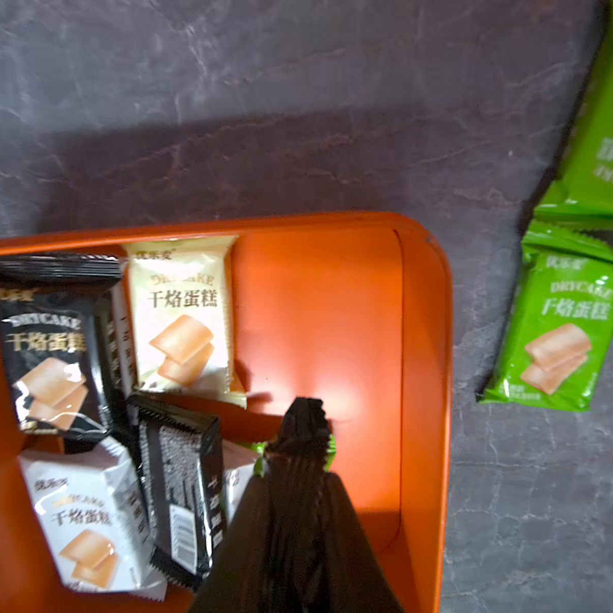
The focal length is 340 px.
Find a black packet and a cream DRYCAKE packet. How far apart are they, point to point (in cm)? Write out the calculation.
Black packet: pixel (179, 435), depth ~ 14.9 cm
Cream DRYCAKE packet: pixel (179, 279), depth ~ 14.9 cm
Difference in the image plane ~ 6.3 cm
Depth difference = 14.9 - 14.9 = 0.0 cm
Total distance = sqrt(difference in the image plane**2 + depth difference**2) = sqrt(6.3**2 + 0.0**2) = 6.3 cm
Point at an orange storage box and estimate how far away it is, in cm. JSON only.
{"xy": [343, 290], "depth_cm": 16.4}
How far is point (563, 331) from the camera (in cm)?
15.5
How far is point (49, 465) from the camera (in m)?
0.16
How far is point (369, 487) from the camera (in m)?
0.19
